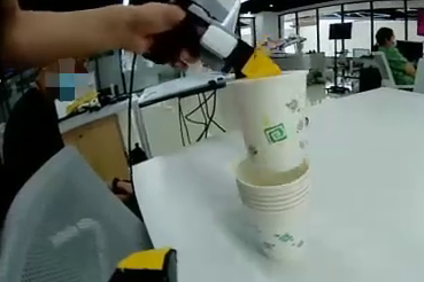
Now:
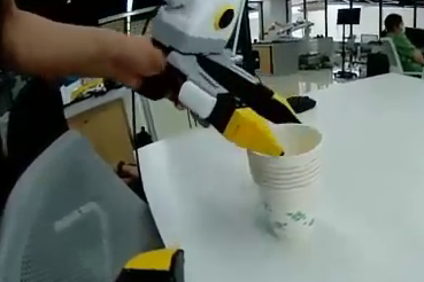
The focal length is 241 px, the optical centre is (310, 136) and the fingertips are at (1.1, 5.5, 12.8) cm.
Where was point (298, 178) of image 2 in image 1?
[286, 200]
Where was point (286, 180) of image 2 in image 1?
[274, 202]
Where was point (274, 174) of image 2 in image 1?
[262, 197]
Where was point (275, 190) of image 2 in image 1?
[263, 212]
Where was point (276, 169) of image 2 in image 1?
[264, 191]
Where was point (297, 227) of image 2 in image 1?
[285, 248]
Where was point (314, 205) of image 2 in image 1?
[305, 223]
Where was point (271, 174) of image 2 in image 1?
[259, 197]
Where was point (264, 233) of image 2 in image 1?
[254, 252]
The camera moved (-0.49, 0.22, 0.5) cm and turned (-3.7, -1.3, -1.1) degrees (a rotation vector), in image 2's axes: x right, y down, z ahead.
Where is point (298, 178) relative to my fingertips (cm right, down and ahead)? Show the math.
In image 1: (286, 200)
Lens distortion: small
Corrected for the turn = (286, 200) rotated by (3.7, 1.3, 1.1) degrees = (291, 183)
Disparity in x = 291 - 298 = -7 px, too small to triangulate
Depth ≈ 20.2 cm
Right of the camera = (x - centre x) * depth / focal length = (298 - 310) * 20.2 / 241 = -1.0 cm
Down from the camera = (y - centre y) * depth / focal length = (178 - 136) * 20.2 / 241 = 3.5 cm
Offset = (right, down, depth) - fingertips = (-1.0, 3.5, 20.2) - (1.1, 5.5, 12.8) = (-2.1, -2.0, 7.4) cm
Would closing now pinch that exact spot? no
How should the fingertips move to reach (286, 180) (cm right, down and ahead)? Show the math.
In image 1: (274, 202)
Lens distortion: small
Corrected for the turn = (274, 202) rotated by (3.7, 1.3, 1.1) degrees = (279, 185)
Disparity in x = 279 - 286 = -7 px, too small to triangulate
Depth ≈ 20.0 cm
Right of the camera = (x - centre x) * depth / focal length = (286 - 310) * 20.0 / 241 = -2.0 cm
Down from the camera = (y - centre y) * depth / focal length = (180 - 136) * 20.0 / 241 = 3.7 cm
Offset = (right, down, depth) - fingertips = (-2.0, 3.7, 20.0) - (1.1, 5.5, 12.8) = (-3.1, -1.8, 7.2) cm
Would closing now pinch that exact spot? no
